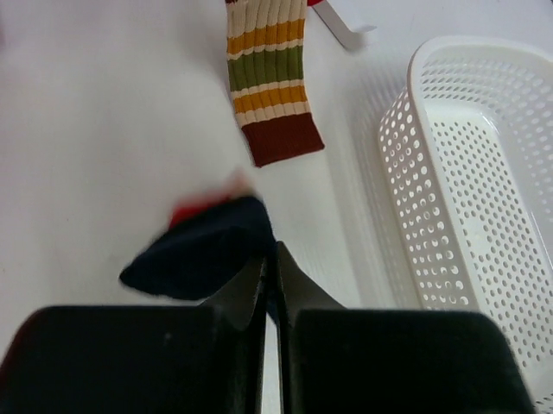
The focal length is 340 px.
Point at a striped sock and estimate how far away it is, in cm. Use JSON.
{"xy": [265, 28], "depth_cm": 26.9}
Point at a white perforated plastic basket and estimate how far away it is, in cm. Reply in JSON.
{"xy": [465, 135], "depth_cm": 39.3}
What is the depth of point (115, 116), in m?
0.27
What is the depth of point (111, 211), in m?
0.25
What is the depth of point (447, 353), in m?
0.03
